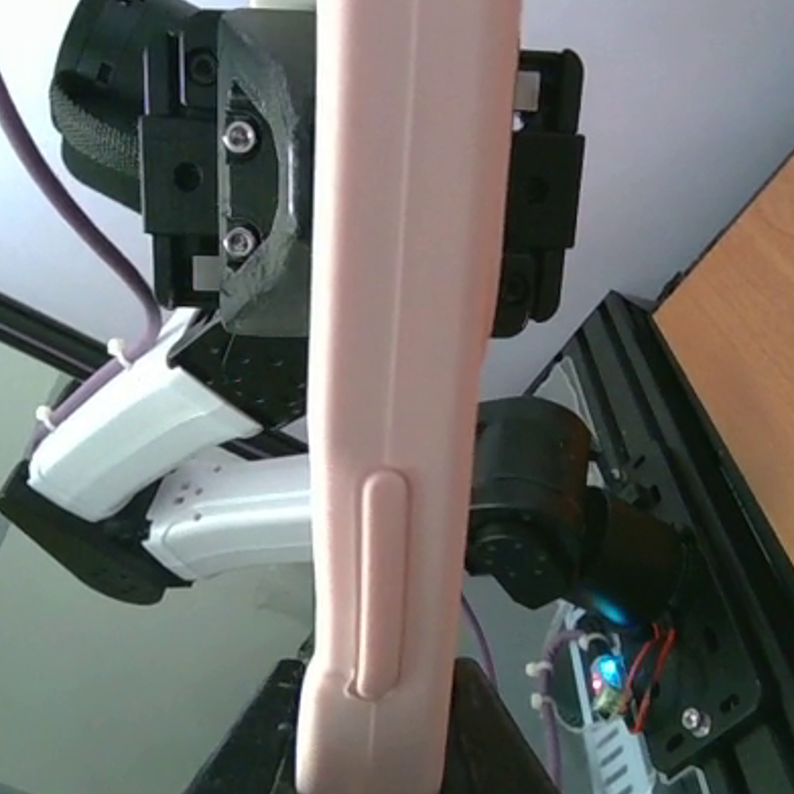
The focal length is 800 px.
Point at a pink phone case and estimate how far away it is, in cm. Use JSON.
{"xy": [417, 9], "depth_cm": 5.3}
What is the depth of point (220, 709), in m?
1.16
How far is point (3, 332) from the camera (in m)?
0.72
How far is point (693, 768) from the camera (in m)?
0.36
